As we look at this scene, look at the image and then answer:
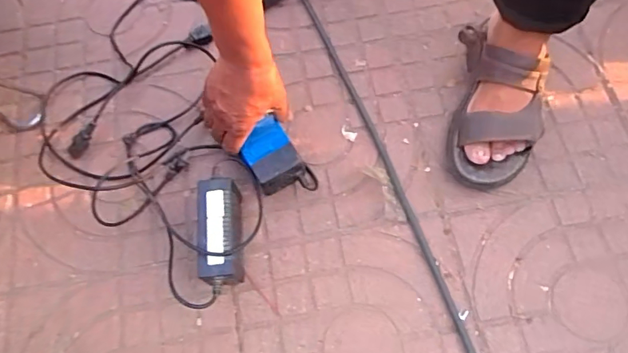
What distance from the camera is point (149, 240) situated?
2.077 ft

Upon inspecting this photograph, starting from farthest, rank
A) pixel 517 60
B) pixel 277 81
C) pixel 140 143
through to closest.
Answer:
pixel 140 143
pixel 517 60
pixel 277 81

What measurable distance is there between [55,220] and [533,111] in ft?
2.246

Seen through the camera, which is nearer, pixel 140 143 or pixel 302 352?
pixel 302 352

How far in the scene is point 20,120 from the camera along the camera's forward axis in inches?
27.24

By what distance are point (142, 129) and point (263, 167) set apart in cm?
21.4

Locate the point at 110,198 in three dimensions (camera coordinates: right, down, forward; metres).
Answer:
(-0.285, 0.031, 0.643)

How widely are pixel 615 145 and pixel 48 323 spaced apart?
81.6 cm

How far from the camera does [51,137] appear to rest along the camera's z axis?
68.1 centimetres

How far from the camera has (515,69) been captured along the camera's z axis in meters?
0.611

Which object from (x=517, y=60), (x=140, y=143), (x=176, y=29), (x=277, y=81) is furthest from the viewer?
(x=176, y=29)

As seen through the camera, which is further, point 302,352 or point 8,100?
point 8,100

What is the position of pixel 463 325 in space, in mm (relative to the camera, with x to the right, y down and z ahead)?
(190, 189, 583)

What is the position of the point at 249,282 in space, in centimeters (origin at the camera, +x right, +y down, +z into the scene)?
(-8.5, 14.0, 60.6)

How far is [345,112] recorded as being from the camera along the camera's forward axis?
0.695 meters

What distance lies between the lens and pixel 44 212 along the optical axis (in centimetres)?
65.3

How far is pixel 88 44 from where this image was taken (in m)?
0.758

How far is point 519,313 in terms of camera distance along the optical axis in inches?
23.17

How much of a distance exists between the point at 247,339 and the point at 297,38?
1.512 feet

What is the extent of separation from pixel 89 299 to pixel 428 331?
447mm

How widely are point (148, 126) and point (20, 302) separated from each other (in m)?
0.293

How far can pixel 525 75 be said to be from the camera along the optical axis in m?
0.611
